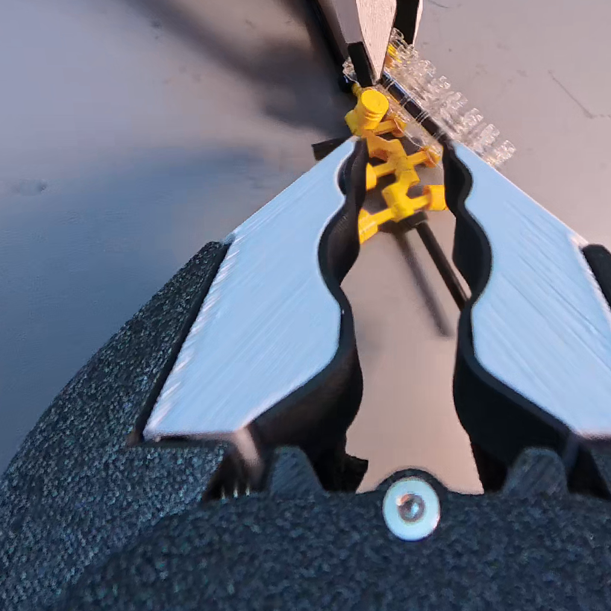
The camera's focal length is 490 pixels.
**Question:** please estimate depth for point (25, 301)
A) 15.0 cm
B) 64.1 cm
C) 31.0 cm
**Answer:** A

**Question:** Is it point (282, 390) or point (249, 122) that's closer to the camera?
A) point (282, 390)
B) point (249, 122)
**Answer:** A

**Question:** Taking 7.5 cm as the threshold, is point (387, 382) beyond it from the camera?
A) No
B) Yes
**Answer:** B

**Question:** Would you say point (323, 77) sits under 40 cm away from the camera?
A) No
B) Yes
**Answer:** B

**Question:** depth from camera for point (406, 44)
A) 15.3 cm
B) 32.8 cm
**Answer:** A

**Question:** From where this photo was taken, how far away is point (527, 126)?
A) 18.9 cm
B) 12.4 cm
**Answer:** A

